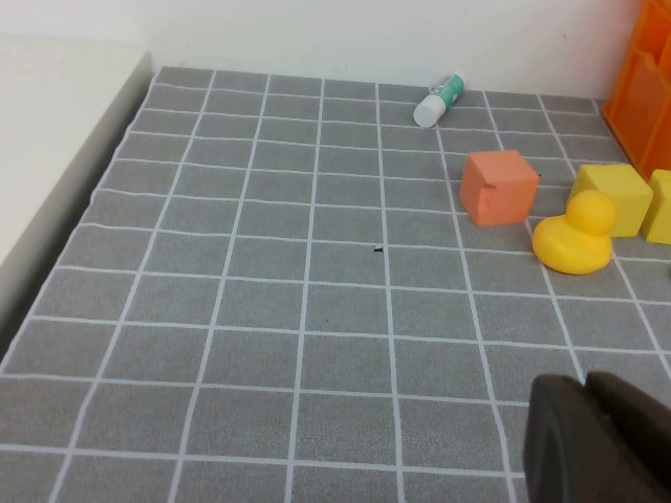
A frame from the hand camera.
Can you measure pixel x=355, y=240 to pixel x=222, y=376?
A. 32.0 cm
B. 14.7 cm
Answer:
B
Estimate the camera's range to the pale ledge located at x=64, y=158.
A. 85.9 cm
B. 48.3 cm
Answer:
B
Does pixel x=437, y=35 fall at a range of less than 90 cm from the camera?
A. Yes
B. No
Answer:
A
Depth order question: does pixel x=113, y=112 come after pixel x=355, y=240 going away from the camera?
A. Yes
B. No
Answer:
A
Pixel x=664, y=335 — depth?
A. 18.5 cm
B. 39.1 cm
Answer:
B
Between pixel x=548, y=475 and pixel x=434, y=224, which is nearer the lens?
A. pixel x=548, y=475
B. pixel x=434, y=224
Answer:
A
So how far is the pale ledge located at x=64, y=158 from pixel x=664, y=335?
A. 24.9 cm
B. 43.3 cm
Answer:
B
